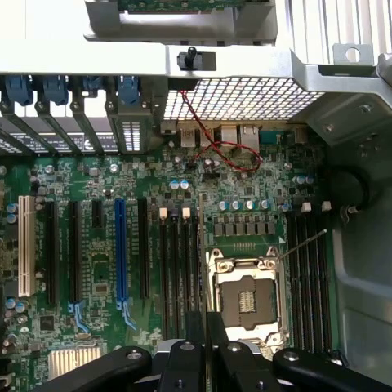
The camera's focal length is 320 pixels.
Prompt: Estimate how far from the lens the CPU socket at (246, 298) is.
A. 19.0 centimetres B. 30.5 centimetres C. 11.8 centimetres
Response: B. 30.5 centimetres

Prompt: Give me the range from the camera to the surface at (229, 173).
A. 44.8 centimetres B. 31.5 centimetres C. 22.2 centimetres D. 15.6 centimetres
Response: B. 31.5 centimetres

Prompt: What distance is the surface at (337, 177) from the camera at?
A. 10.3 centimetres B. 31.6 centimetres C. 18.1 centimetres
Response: B. 31.6 centimetres

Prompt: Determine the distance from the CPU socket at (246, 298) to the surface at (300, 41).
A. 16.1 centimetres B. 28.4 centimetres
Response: B. 28.4 centimetres

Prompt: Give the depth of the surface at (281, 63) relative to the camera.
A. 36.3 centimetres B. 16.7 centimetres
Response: B. 16.7 centimetres

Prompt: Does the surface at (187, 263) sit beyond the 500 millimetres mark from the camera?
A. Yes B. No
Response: B. No

